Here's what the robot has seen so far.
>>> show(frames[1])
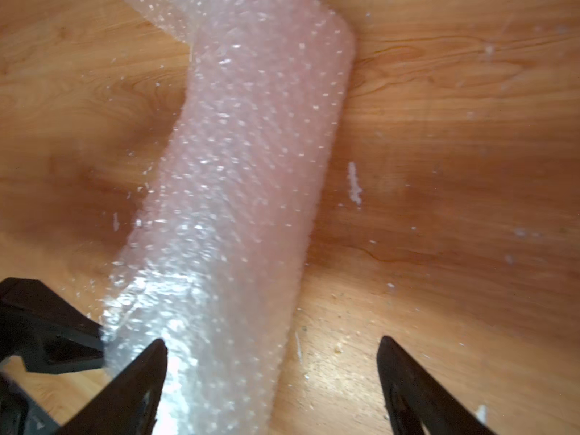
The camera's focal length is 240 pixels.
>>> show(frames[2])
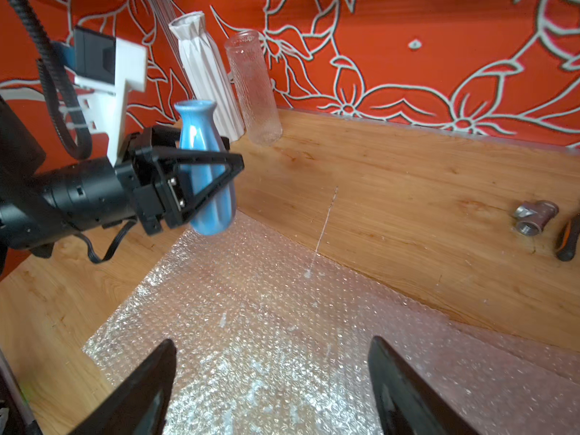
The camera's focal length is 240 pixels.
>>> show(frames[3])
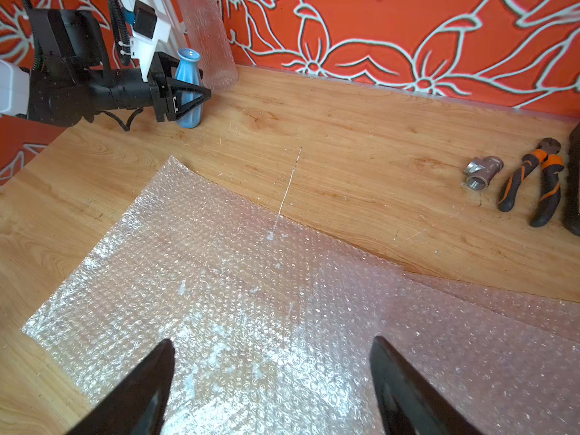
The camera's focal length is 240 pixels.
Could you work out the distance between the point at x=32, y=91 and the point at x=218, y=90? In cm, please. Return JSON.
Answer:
{"value_cm": 33.3}
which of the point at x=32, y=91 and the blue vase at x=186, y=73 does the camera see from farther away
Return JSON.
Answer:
{"value": "blue vase at x=186, y=73"}
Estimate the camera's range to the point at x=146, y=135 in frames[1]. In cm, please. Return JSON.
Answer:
{"value_cm": 25.2}
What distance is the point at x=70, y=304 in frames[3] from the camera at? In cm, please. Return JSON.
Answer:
{"value_cm": 32.5}
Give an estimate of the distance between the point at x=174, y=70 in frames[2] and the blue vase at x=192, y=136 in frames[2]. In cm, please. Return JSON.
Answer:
{"value_cm": 65.4}
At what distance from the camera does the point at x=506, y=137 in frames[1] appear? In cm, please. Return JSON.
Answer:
{"value_cm": 14.5}
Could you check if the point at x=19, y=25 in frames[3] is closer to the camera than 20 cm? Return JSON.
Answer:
{"value": false}
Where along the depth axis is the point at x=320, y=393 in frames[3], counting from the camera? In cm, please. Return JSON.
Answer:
{"value_cm": 26.7}
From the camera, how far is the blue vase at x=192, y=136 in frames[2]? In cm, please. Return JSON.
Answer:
{"value_cm": 22.4}
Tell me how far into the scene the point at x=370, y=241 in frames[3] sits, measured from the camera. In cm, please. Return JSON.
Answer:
{"value_cm": 35.1}
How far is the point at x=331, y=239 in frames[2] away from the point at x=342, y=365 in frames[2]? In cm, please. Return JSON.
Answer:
{"value_cm": 17.0}
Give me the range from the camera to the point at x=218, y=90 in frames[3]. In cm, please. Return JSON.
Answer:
{"value_cm": 55.2}
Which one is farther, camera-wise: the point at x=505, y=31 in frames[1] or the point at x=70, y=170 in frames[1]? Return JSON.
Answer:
{"value": "point at x=70, y=170 in frames[1]"}
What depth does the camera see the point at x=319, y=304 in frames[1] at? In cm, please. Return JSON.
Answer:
{"value_cm": 17.4}
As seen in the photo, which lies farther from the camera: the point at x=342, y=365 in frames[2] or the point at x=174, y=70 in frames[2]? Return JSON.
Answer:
{"value": "point at x=174, y=70 in frames[2]"}
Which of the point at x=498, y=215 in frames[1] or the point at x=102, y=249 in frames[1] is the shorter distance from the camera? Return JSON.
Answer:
{"value": "point at x=498, y=215 in frames[1]"}
